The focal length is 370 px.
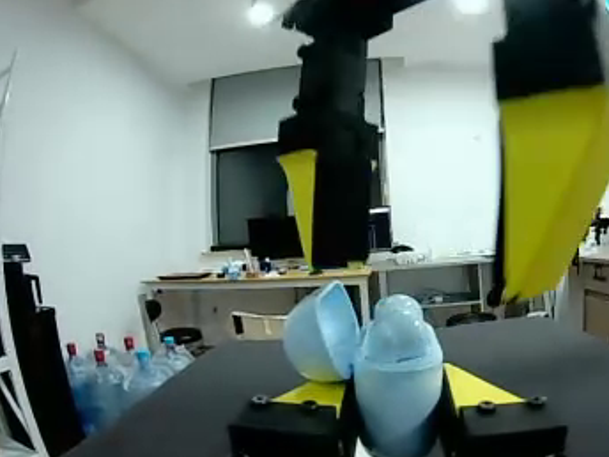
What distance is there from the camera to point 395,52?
110.01 inches

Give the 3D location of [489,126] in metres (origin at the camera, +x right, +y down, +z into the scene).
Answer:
(1.501, -0.863, 2.735)

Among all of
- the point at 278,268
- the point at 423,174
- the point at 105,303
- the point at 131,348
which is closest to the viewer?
the point at 131,348

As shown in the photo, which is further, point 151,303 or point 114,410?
point 151,303

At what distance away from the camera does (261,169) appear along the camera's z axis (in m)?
3.307

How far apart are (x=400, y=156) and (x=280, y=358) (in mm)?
2571

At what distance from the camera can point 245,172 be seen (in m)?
3.337

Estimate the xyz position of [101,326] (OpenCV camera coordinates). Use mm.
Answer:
(-1336, 604, 2088)

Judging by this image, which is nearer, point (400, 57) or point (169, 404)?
point (169, 404)

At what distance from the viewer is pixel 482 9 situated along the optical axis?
2.040m

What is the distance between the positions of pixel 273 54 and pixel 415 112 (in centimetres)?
129.4

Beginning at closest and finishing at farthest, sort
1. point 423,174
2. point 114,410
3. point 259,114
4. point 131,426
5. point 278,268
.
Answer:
1. point 131,426
2. point 114,410
3. point 278,268
4. point 423,174
5. point 259,114

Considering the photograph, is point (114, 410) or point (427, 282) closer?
point (114, 410)

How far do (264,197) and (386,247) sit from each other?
1192mm

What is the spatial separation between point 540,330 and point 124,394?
1.657 meters

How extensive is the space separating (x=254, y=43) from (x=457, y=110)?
175.9 cm

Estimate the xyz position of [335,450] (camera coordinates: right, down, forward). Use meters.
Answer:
(0.004, 0.047, 0.070)

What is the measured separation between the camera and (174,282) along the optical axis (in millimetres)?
2435

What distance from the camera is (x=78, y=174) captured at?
2.019 m

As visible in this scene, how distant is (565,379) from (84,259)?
2391 mm

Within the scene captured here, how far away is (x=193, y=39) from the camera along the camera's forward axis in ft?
8.127

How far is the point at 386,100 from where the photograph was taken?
2.964m

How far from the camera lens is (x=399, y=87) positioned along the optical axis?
2946mm
